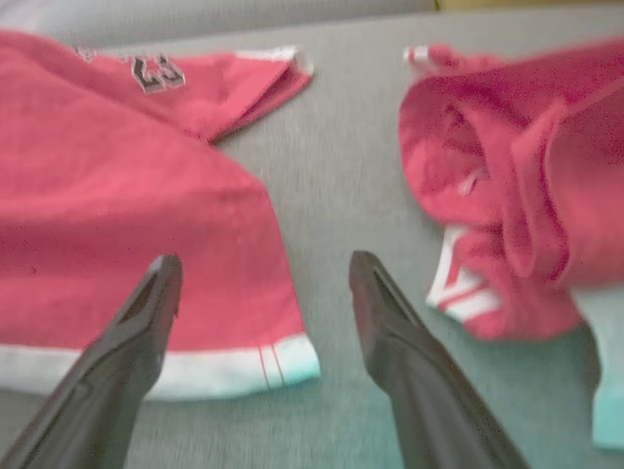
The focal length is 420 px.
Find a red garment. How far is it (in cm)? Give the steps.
Location: (606, 153)
Edges: (596, 44), (615, 282)
Apparent size = sqrt((615 - 596)**2 + (282 - 44)**2) = 239 px
Real size ~ 7.0 cm
Depth = focal length * real size / apparent size = 420 * 7.0 / 239 = 12.3 cm
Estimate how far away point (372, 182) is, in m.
0.192
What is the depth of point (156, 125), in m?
0.175
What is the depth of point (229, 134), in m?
0.232
